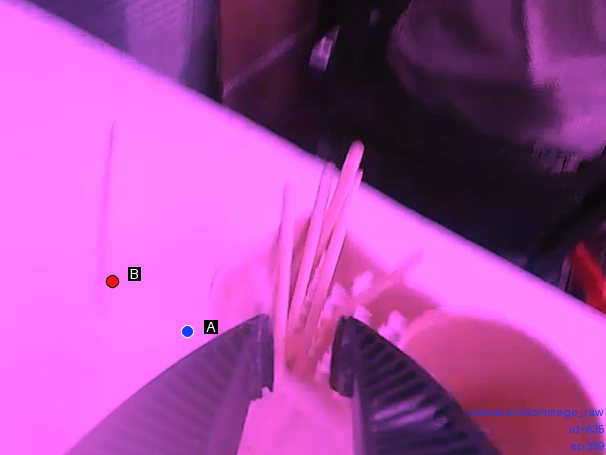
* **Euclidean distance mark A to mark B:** 66 mm
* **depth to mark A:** 356 mm
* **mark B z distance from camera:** 367 mm
